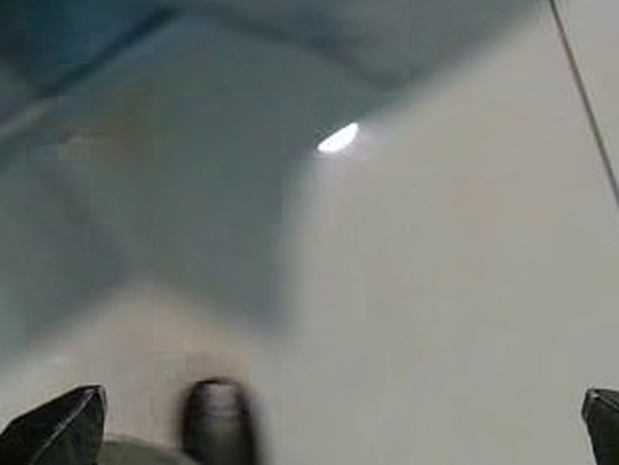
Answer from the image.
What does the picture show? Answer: It shows a blurry downward view of a pale floor with a blue-grey shadow, a bright glint, and dark gripper tips in the lower corners.
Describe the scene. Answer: The camera looks down at a pale, smooth floor with a thin dark line near the upper right. A blue-grey shadowed area covers much of the upper left, with a small bright patch of light at its edge. A blurry dark rounded object, possibly the tip of a shoe, is at the bottom, and dark gripper tips show in the lower corners.
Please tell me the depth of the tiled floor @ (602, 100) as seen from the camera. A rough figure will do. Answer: 67cm
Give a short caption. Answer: Gripper above a pale, shadowed floor
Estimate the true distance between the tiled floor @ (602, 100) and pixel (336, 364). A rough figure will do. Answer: 30cm
